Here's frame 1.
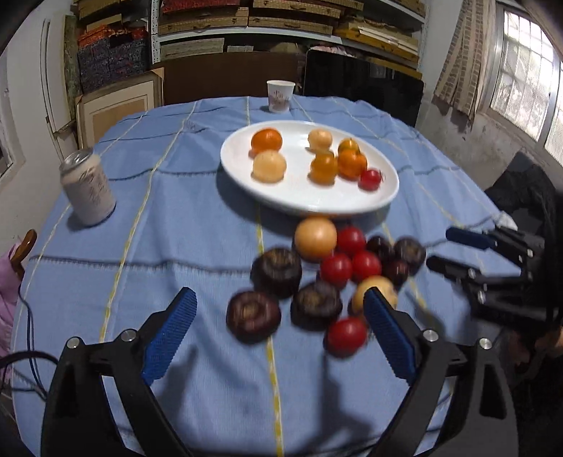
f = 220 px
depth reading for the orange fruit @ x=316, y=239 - 204 mm
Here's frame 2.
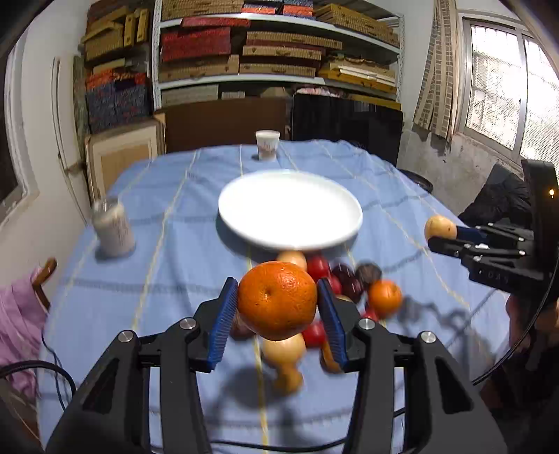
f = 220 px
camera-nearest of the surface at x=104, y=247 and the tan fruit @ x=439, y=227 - The tan fruit @ x=439, y=227
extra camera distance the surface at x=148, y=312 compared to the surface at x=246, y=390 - 60 mm
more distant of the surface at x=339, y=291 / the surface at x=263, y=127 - The surface at x=263, y=127
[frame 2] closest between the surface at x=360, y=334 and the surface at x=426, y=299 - The surface at x=360, y=334
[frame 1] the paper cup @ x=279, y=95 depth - 480 mm
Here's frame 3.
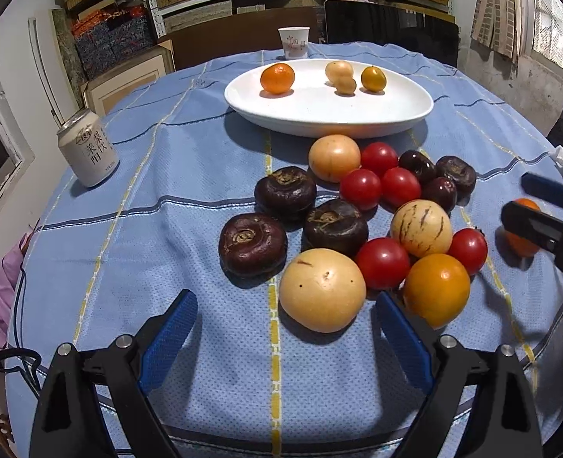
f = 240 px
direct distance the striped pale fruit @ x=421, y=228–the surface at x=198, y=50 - 1415 mm
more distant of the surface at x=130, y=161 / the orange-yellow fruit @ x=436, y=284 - The surface at x=130, y=161
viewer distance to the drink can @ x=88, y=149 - 198 mm
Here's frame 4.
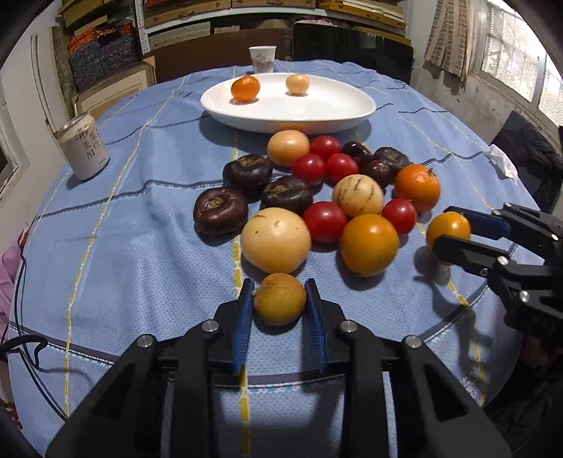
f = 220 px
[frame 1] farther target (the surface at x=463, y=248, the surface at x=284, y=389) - The surface at x=463, y=248
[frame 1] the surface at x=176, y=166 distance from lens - 311 mm
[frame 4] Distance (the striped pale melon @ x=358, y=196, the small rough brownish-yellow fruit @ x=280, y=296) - 85 mm
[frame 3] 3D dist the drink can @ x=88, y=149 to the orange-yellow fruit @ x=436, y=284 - 336 mm
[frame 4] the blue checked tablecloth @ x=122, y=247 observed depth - 148 mm
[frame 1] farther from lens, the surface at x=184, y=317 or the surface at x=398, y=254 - The surface at x=398, y=254
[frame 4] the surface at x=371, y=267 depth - 119 mm
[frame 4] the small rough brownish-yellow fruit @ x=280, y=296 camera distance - 106 mm
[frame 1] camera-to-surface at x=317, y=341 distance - 159 mm
